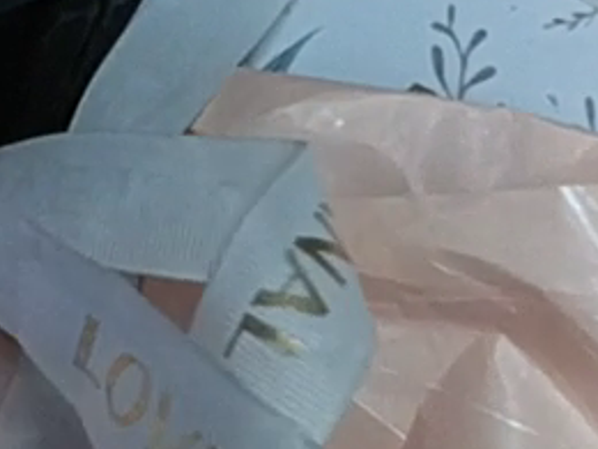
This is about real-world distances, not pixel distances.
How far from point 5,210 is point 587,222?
91 millimetres

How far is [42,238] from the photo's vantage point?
0.115 metres

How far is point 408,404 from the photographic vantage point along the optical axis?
12.8cm

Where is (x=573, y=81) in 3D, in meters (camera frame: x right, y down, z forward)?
(0.067, -0.034, 0.180)

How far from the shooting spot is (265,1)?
199mm

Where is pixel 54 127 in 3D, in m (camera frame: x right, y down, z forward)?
(-0.047, -0.019, 0.146)

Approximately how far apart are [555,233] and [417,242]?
0.021 meters

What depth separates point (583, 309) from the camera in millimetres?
113

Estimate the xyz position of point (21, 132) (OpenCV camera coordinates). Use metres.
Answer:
(-0.050, -0.017, 0.136)

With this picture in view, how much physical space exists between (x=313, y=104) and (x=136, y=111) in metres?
0.040

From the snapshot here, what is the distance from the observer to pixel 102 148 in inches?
4.83

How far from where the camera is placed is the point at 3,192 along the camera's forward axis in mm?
130

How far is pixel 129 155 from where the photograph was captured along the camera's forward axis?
0.394 ft

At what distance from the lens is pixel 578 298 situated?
0.113m

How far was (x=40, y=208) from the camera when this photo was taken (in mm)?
126
